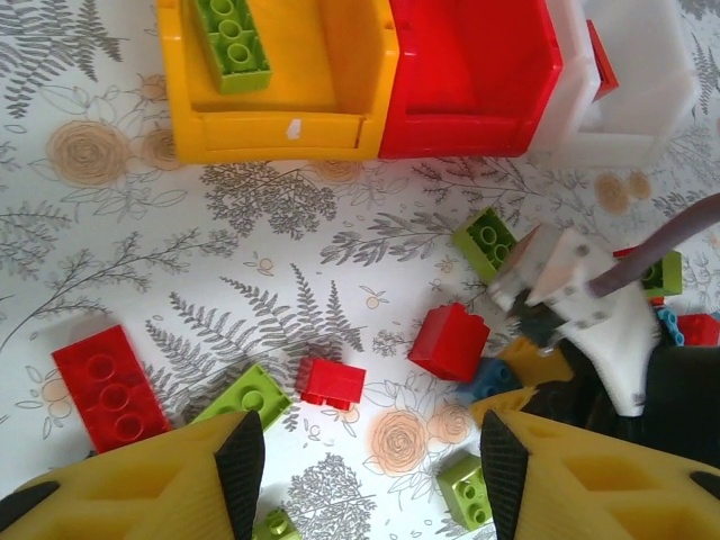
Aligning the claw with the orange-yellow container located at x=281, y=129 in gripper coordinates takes 4.9 centimeters to the left and 3.5 centimeters up.
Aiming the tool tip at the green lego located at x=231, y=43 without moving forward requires 8.3 centimeters to the left and 8.1 centimeters up.
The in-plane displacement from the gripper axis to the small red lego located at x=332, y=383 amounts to 1.9 centimeters to the left and 8.8 centimeters down.
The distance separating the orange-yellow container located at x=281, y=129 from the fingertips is 19.8 centimeters.
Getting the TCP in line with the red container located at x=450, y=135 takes 5.5 centimeters to the right and 2.6 centimeters up.
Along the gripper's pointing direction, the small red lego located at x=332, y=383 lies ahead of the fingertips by 12.0 centimeters.
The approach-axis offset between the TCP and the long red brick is 9.3 centimeters.
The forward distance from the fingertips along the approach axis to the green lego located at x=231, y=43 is 22.9 centimeters.
